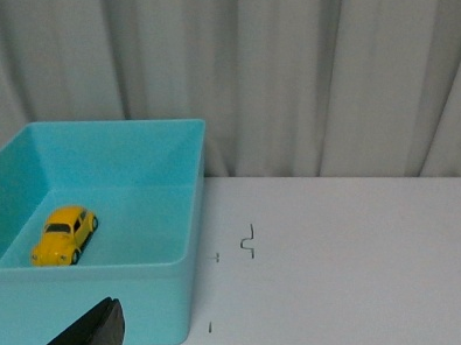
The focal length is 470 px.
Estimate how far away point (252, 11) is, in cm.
51.3
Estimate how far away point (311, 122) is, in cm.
59.0
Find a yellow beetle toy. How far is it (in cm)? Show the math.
Position in the image: (64, 236)
Endpoints: (43, 228), (83, 248)
Size in pixels = √((83 - 43)² + (248 - 228)²) = 45 px
Actual size ≈ 4.7 cm
Distance from the camera = focal length × actual size / size in pixels = 470 × 4.7 / 45 = 49.1 cm
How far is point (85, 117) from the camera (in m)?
0.573
